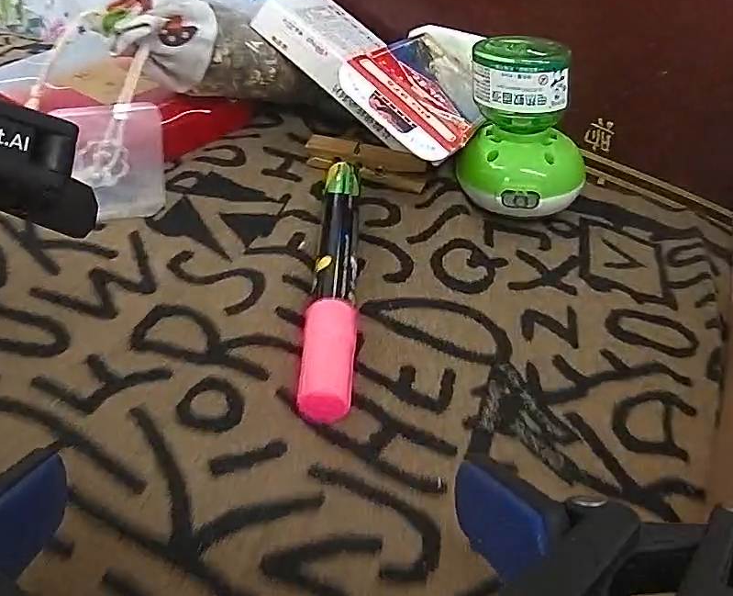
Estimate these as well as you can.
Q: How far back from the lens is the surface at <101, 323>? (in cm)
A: About 23.3 cm.
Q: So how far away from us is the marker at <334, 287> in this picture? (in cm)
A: It's roughly 24.7 cm from the lens.
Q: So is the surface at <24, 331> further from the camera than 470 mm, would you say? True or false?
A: false
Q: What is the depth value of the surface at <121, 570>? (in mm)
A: Estimated at 163 mm.
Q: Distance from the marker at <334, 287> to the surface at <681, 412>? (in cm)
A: 13.8 cm or so.
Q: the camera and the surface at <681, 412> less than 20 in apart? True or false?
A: true
